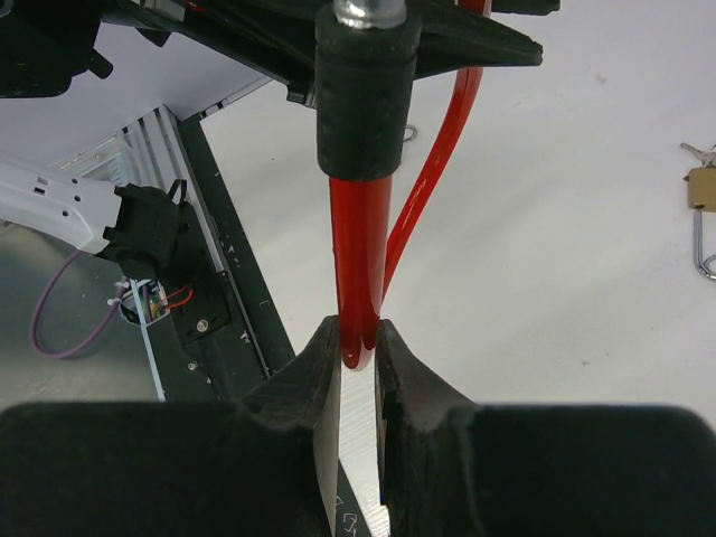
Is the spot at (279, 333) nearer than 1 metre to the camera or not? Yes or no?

yes

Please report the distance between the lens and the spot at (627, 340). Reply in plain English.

It's roughly 0.434 metres from the lens.

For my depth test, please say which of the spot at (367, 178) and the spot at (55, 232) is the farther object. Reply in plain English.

It's the spot at (55, 232).

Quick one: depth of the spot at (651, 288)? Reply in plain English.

0.447 metres.

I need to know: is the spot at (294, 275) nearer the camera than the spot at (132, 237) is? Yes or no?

no

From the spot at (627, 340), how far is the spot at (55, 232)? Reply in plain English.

approx 0.560 metres

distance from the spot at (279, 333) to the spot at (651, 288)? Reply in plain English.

Around 0.409 metres, point to point.

